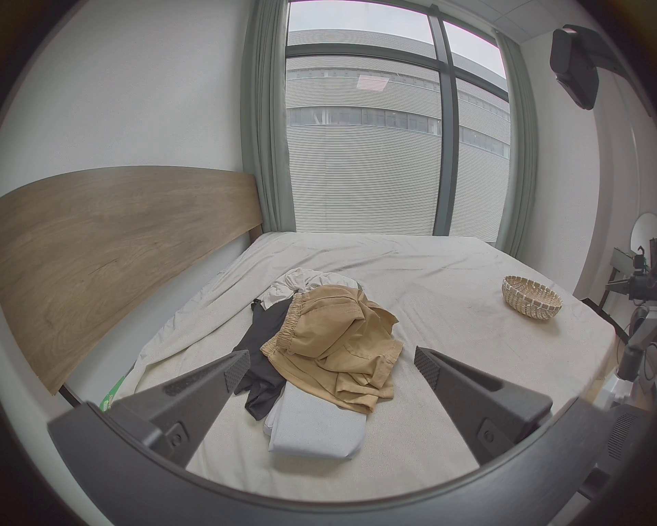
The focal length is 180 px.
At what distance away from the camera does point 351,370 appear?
313mm

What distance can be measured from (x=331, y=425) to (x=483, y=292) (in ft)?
2.465

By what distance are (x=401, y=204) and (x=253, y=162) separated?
1.272 meters

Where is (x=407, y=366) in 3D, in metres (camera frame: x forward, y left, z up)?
(0.351, -0.184, -0.238)

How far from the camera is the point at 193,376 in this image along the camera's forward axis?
2.08 inches

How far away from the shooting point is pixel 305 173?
1350 millimetres

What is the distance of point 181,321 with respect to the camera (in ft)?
1.470

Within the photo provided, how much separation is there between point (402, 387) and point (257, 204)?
1411 mm

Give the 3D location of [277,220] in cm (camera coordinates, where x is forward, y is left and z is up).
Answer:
(138.3, 40.3, 34.2)

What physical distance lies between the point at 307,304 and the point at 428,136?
172.0 cm

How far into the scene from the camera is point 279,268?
31.37 inches

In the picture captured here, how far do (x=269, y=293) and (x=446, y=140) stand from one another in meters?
1.808

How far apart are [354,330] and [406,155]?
1.537 metres

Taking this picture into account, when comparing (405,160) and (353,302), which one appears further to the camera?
(405,160)

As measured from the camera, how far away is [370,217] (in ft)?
4.868

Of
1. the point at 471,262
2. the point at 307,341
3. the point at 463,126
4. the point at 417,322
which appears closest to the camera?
the point at 307,341

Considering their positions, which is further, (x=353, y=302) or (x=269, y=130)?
(x=269, y=130)

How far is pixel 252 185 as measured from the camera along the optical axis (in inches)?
47.46

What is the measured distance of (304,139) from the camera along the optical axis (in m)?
1.249

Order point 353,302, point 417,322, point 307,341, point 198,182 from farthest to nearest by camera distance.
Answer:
point 198,182, point 417,322, point 353,302, point 307,341

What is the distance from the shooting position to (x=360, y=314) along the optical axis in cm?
32.1

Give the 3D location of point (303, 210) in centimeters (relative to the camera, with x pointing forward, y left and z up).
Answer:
(146.2, 20.5, 44.6)

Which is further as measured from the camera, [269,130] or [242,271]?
[269,130]
